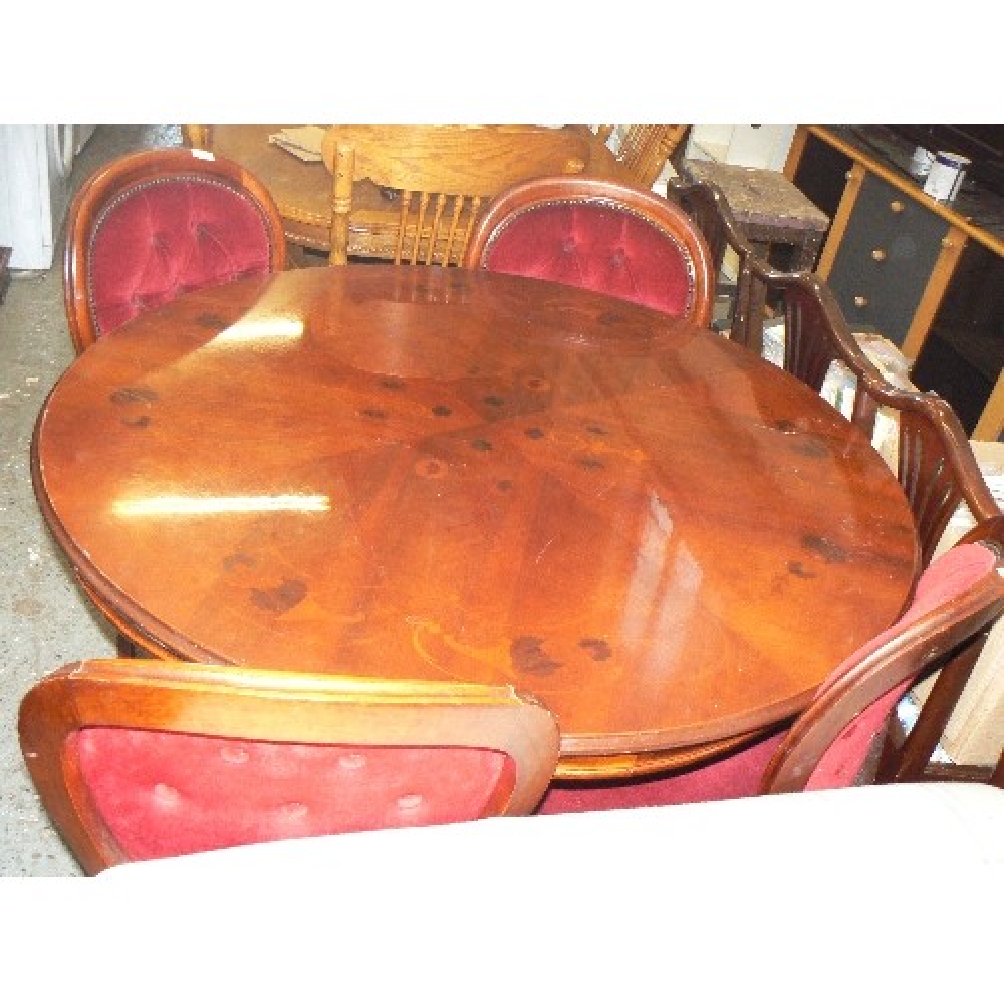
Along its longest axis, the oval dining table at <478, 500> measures 1.10 m.
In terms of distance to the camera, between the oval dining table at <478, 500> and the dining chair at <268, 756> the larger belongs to the oval dining table.
